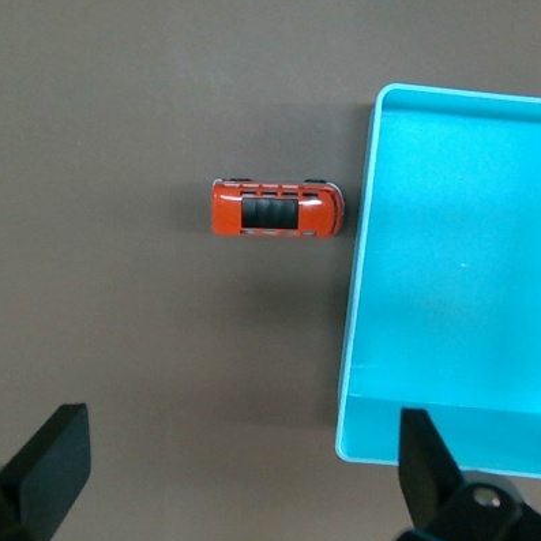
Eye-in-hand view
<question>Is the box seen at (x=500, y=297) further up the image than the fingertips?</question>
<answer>yes</answer>
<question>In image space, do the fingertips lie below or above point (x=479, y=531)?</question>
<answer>above</answer>
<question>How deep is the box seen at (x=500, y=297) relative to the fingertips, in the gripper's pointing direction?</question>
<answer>about 355 millimeters</answer>
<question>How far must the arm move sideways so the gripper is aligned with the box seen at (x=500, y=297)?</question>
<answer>230 millimeters to the right</answer>
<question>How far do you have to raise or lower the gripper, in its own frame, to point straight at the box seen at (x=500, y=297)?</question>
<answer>50 millimeters down</answer>
